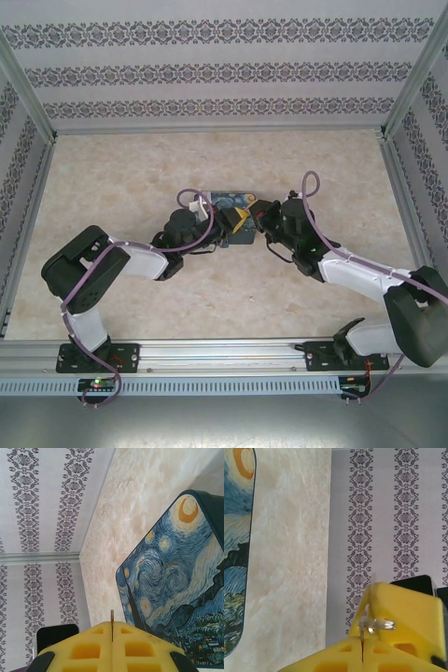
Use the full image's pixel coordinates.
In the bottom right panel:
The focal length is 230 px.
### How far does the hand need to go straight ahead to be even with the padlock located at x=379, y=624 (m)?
Looks like 0.007 meters.

